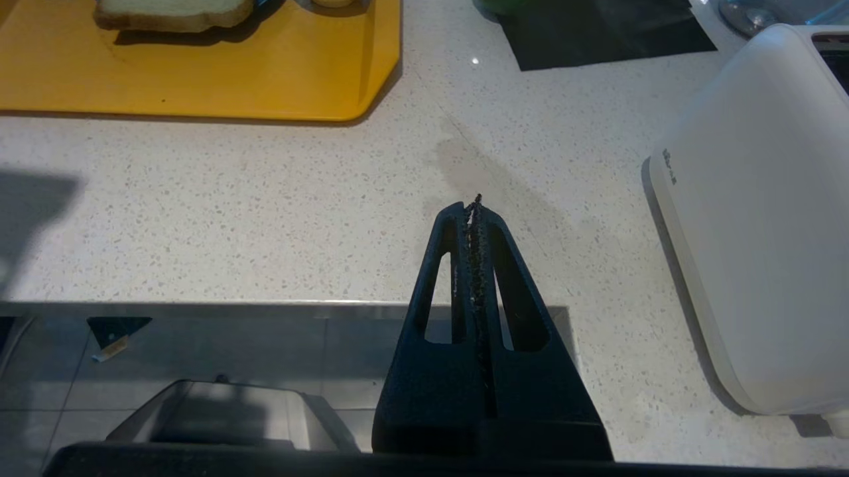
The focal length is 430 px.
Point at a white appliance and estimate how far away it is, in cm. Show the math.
Position in the image: (750, 159)
Edges: (749, 42), (749, 409)
Size in the image = 409 − 42 = 367 px
Actual size ≈ 24.3 cm
Distance from the camera = focal length × actual size ÷ size in the image = 430 × 24.3 ÷ 367 = 28.5 cm
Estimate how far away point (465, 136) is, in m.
0.41
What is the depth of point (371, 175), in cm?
38.1
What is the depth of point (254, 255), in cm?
33.8
